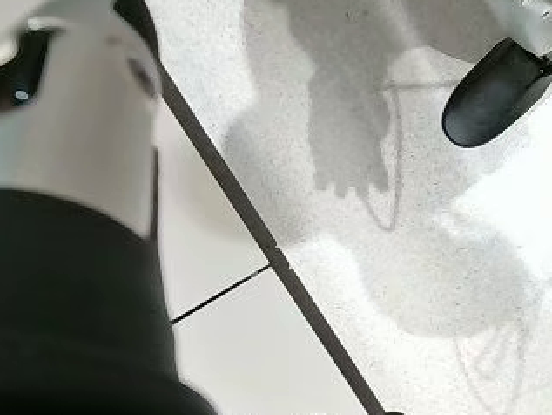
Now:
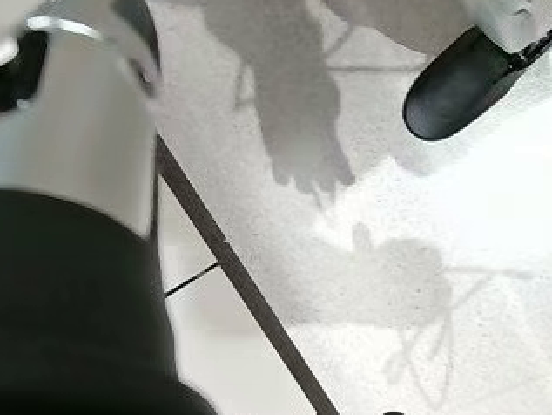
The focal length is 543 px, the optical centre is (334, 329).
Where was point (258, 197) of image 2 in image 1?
[307, 205]
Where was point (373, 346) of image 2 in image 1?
[414, 341]
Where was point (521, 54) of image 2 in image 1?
[551, 58]
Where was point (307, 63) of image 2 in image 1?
[351, 81]
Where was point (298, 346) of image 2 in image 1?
[344, 343]
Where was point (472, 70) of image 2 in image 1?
[506, 78]
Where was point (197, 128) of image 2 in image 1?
[252, 143]
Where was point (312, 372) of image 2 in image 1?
[357, 368]
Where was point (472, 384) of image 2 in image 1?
[512, 378]
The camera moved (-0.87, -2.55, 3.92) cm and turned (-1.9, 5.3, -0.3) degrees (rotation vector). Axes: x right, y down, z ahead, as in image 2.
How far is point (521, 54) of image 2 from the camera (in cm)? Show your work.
Same point in image 1: (551, 58)
Lens distortion: too large to triangulate
Estimated depth ≈ 46.3 cm
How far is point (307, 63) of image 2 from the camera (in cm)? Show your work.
Same point in image 1: (351, 81)
Lens distortion: small
Corrected for the turn = (351, 81) rotated by (1.9, -5.3, 0.3) degrees = (302, 59)
Parallax in x = 302 − 307 = -5 px, too small to triangulate
Estimated depth ≈ 52.6 cm
